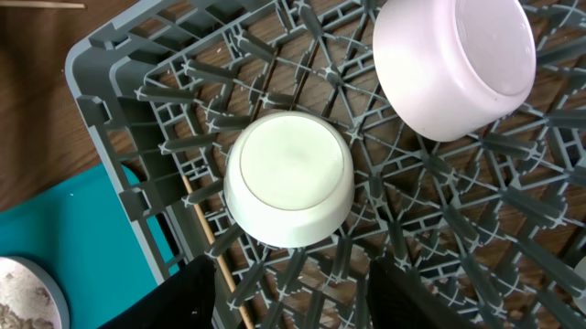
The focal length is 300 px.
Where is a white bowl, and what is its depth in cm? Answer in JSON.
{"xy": [289, 172], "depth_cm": 22.7}
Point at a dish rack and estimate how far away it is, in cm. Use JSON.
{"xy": [171, 50], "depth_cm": 31.9}
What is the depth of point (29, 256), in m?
0.455
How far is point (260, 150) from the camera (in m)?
0.233
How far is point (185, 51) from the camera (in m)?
0.323
